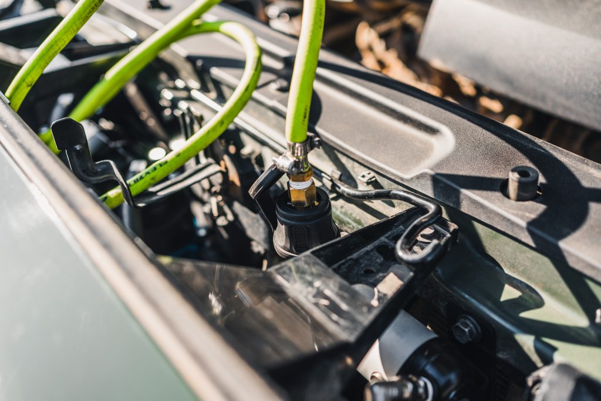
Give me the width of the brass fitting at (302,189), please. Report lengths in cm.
1.8 centimeters.

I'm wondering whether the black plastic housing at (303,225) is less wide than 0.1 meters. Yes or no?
Yes.

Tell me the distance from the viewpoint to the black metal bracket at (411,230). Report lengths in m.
0.432 meters.

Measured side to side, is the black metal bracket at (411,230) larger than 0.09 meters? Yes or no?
No.

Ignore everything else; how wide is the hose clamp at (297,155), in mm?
21 millimeters.

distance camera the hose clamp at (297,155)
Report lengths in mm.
460 millimeters.

